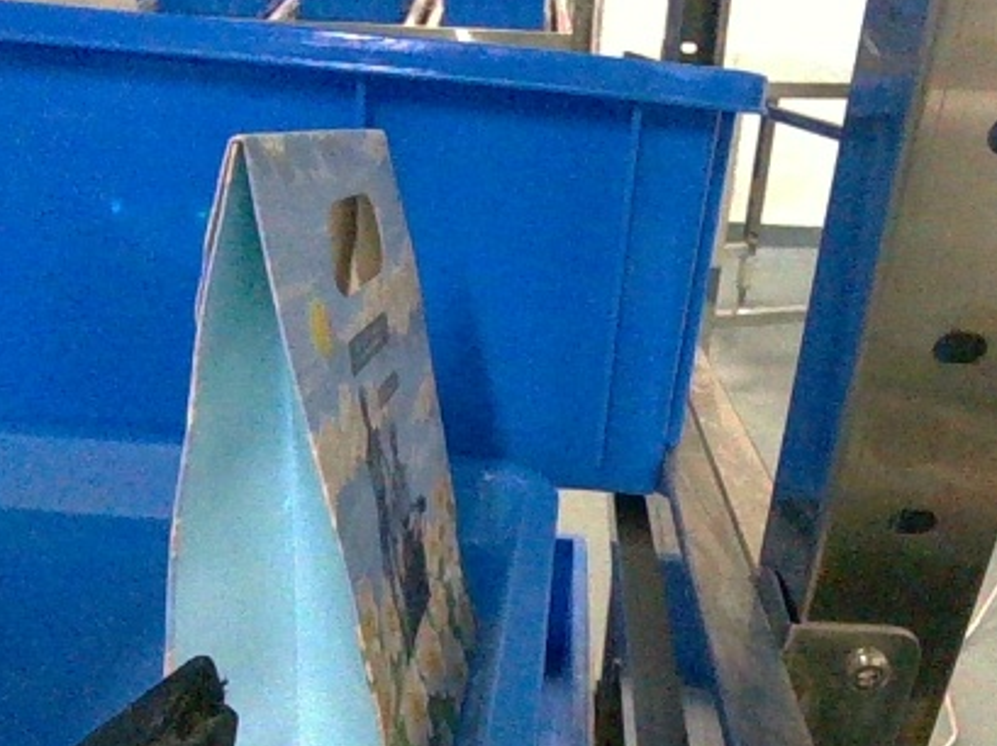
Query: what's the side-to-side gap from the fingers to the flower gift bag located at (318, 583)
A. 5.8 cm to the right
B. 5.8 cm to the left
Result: B
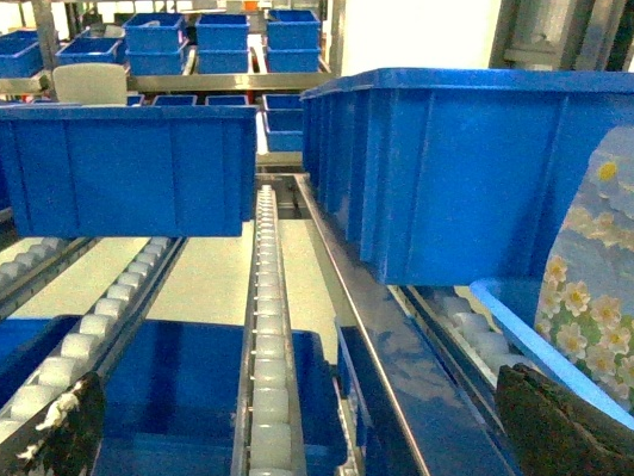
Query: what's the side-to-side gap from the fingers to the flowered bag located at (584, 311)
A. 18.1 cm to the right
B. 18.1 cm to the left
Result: A
